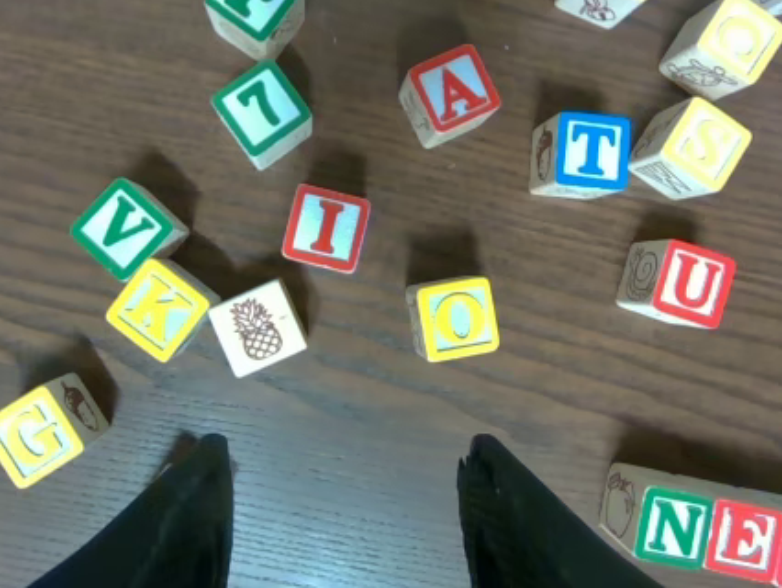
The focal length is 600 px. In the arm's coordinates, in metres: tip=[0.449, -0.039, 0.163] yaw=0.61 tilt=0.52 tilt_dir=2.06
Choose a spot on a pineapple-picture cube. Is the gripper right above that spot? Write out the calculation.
Pineapple-picture cube: pixel (254, 320)
Spot straight below the gripper: (312, 355)
Offset right in the picture ~ -0.024 m
Offset up in the picture ~ 0.017 m
Picture right, in the arm's axes = (cos(yaw), sin(yaw)) = (cos(0.61), sin(0.61)) = (0.820, 0.573)
Picture up, in the arm's axes = (-sin(yaw), cos(yaw)) = (-0.573, 0.820)
Move = offset right * picture right + offset up * picture up = -0.024 * (0.820, 0.573) + 0.017 * (-0.573, 0.820) = (-0.029, 0.000) m
Target = tip + move = (0.449, -0.039) + (-0.029, 0.000) = (0.420, -0.039) m
Length of the move = sqrt((-0.029)**2 + 0.000**2) = 0.029 m
Lined up (within 0.02 m)? 0.029 >= 0.02, so no
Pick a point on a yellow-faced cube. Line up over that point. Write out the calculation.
Yellow-faced cube: pixel (50, 423)
Spot straight below the gripper: (312, 355)
Offset right in the picture ~ -0.101 m
Offset up in the picture ~ -0.024 m
Picture right, in the arm's axes = (cos(yaw), sin(yaw)) = (cos(0.61), sin(0.61)) = (0.820, 0.573)
Picture up, in the arm's axes = (-sin(yaw), cos(yaw)) = (-0.573, 0.820)
Move = offset right * picture right + offset up * picture up = -0.101 * (0.820, 0.573) + (-0.024) * (-0.573, 0.820) = (-0.069, -0.078) m
Target = tip + move = (0.449, -0.039) + (-0.069, -0.078) = (0.380, -0.117) m
Length of the move = sqrt((-0.069)**2 + (-0.078)**2) = 0.104 m
Lined up to begin with (within 0.02 m)? 0.104 >= 0.02, so no
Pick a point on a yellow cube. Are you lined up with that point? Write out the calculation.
Yellow cube: pixel (164, 302)
Spot straight below the gripper: (312, 355)
Offset right in the picture ~ -0.059 m
Offset up in the picture ~ 0.023 m
Picture right, in the arm's axes = (cos(yaw), sin(yaw)) = (cos(0.61), sin(0.61)) = (0.820, 0.573)
Picture up, in the arm's axes = (-sin(yaw), cos(yaw)) = (-0.573, 0.820)
Move = offset right * picture right + offset up * picture up = -0.059 * (0.820, 0.573) + 0.023 * (-0.573, 0.820) = (-0.062, -0.015) m
Target = tip + move = (0.449, -0.039) + (-0.062, -0.015) = (0.387, -0.054) m
Length of the move = sqrt((-0.062)**2 + (-0.015)**2) = 0.064 m
Lined up (within 0.02 m)? 0.064 >= 0.02, so no
